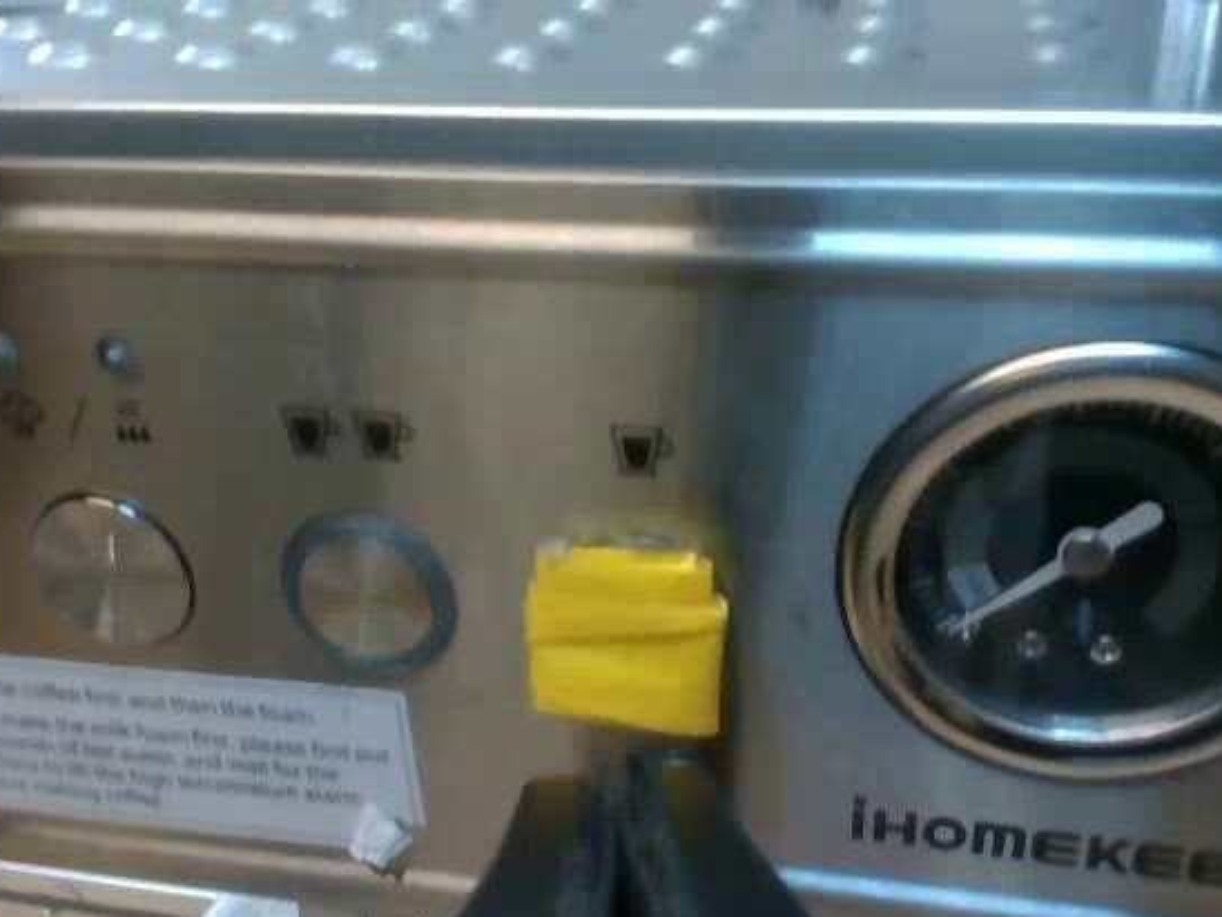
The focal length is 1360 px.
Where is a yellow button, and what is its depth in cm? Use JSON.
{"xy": [627, 636], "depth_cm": 13.8}
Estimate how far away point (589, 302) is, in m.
0.126
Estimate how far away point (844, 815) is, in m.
0.150
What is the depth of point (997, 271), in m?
0.117
